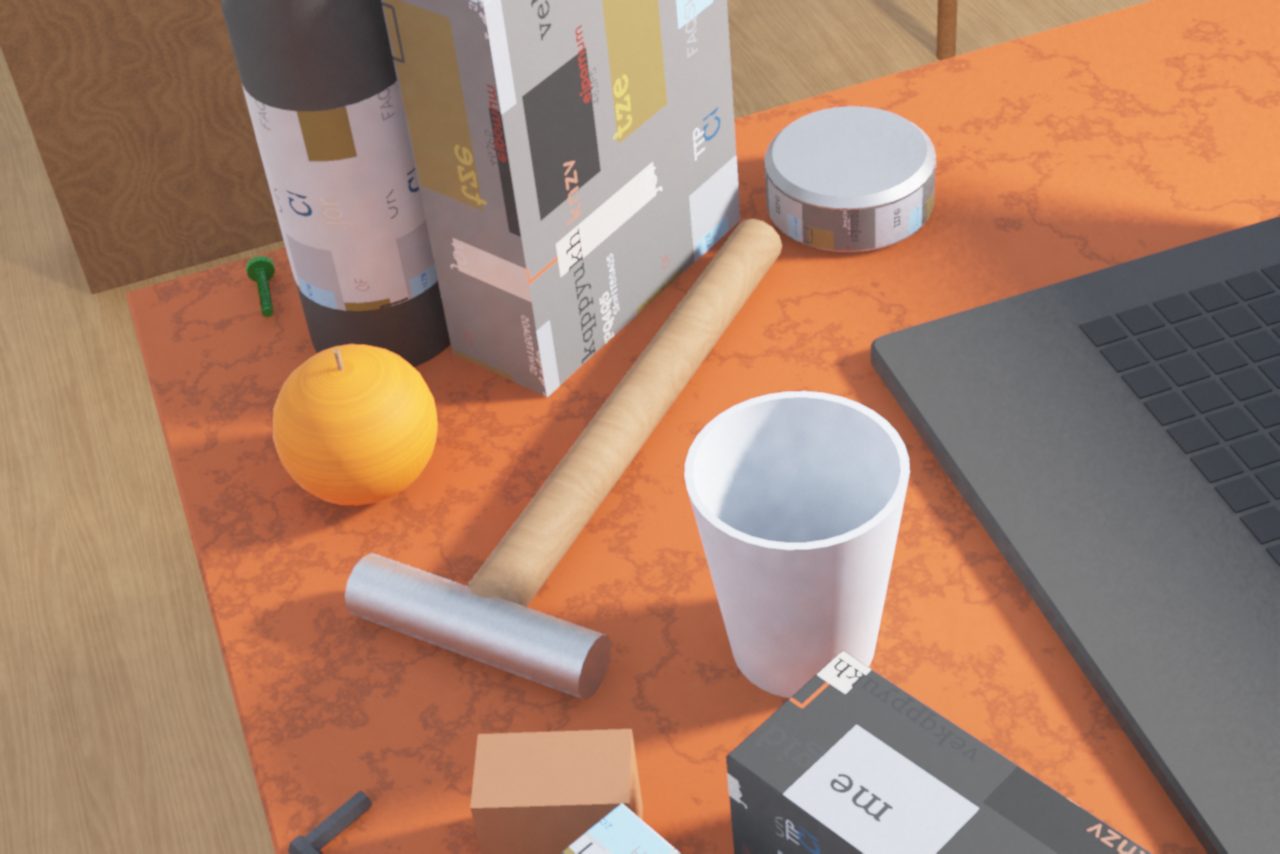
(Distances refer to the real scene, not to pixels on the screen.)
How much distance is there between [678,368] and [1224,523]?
0.246 metres

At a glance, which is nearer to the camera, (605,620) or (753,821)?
(753,821)

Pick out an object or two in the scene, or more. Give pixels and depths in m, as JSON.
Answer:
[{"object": "block", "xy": [550, 787], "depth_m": 0.658}, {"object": "cup", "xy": [798, 496], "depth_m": 0.745}]

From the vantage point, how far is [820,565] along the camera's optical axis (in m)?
0.668

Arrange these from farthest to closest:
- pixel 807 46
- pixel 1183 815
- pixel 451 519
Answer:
pixel 807 46 → pixel 451 519 → pixel 1183 815

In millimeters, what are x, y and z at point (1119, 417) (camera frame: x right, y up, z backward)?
(208, 4, -818)

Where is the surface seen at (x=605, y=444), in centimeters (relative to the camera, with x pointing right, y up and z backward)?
(-1.5, -0.8, -81.6)

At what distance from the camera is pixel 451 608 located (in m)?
0.753

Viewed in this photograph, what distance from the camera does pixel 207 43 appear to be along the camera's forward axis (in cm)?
231.4

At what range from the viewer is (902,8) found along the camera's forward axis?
9.290 feet

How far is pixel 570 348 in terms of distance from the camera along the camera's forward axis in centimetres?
87.7

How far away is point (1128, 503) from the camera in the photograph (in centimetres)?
78.1

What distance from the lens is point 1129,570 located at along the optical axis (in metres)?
0.755

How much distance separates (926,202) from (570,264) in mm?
196

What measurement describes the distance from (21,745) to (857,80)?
4.824 feet

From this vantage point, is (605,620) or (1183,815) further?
(605,620)

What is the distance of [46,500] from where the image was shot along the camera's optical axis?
2.209 m

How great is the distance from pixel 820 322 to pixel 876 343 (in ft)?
0.135
